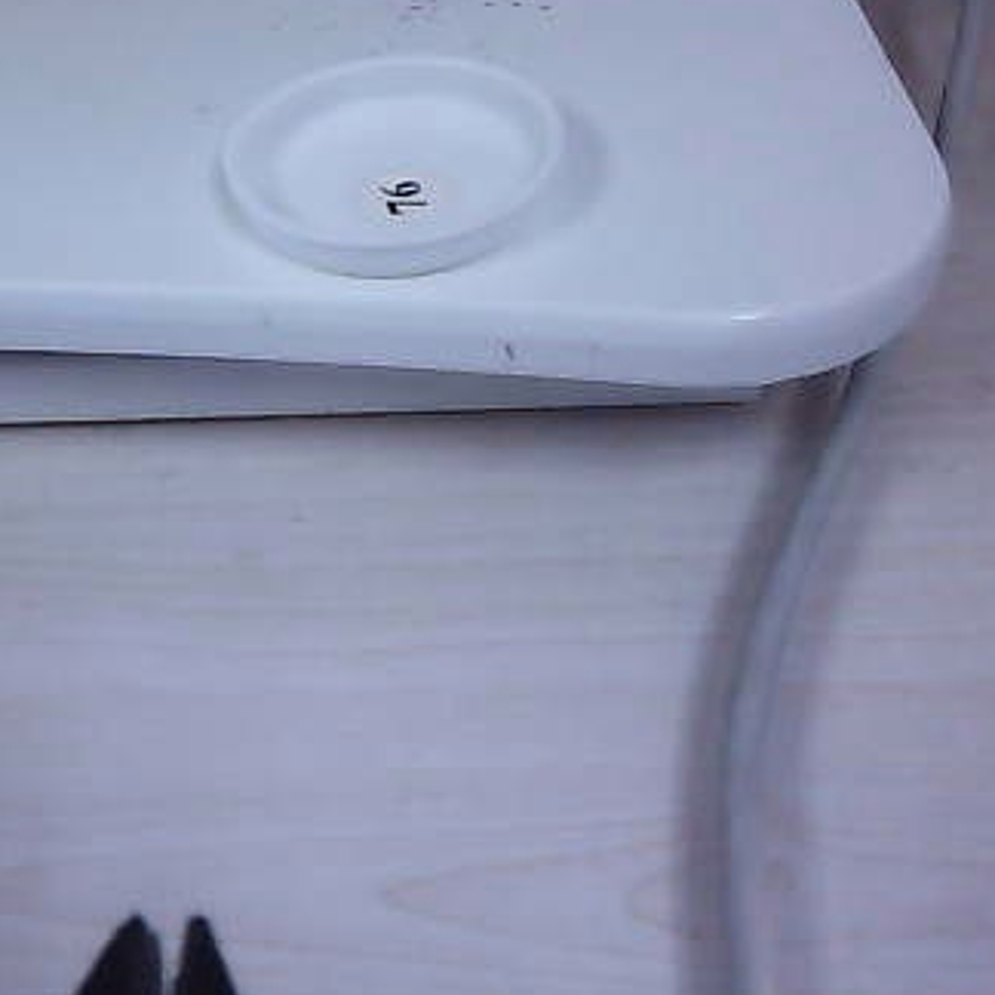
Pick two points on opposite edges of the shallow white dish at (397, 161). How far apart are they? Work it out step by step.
True size: about 7.0 cm
Opposite edges: (219, 168), (566, 168)
Size in pixels = 566 - 219 = 347 px
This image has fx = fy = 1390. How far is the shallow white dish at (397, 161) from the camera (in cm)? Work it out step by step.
Depth = focal length * true size / size in pixels = 1390 * 7.0 / 347 = 28.0 cm
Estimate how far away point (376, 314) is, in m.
0.260
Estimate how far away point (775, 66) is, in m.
0.309
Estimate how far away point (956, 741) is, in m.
0.249
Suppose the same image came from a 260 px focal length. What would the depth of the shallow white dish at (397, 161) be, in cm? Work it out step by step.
Depth = focal length * true size / size in pixels = 260 * 7.0 / 347 = 5.2 cm
